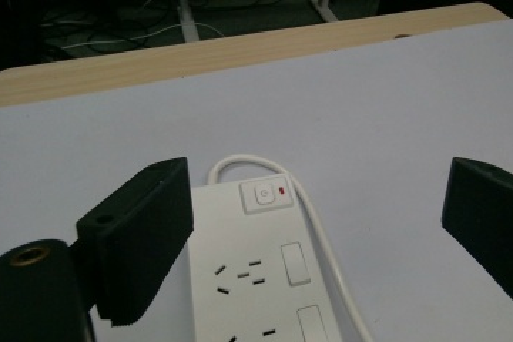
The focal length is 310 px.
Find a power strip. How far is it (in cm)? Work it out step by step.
Position in the image: (261, 295)
Edge pixels: (190, 266), (315, 257)
Size in pixels = sqrt((315 - 190)**2 + (266 - 257)**2) = 125 px
Actual size ~ 8.5 cm
Distance = focal length * actual size / size in pixels = 310 * 8.5 / 125 = 21.1 cm
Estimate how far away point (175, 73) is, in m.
0.379
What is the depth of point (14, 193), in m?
0.250
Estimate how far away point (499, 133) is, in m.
0.341
